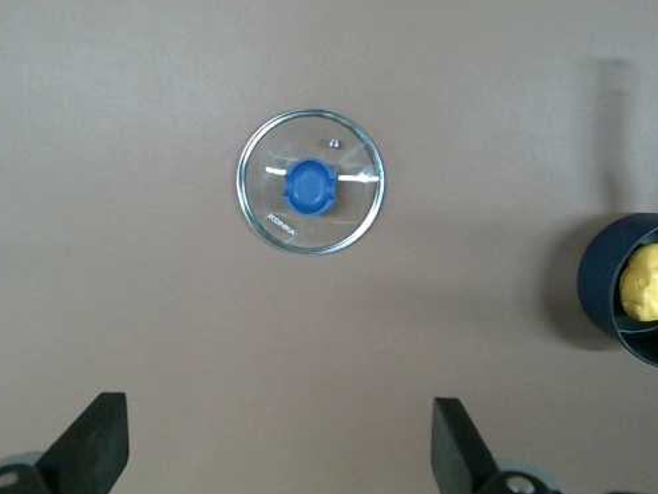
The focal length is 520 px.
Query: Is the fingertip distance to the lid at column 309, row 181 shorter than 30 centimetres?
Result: no
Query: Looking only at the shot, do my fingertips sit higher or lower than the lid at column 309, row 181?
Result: lower
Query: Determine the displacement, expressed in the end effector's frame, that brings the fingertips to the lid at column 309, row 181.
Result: right 0.6 centimetres, then up 8.0 centimetres, then forward 40.8 centimetres
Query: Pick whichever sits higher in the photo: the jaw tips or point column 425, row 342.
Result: point column 425, row 342
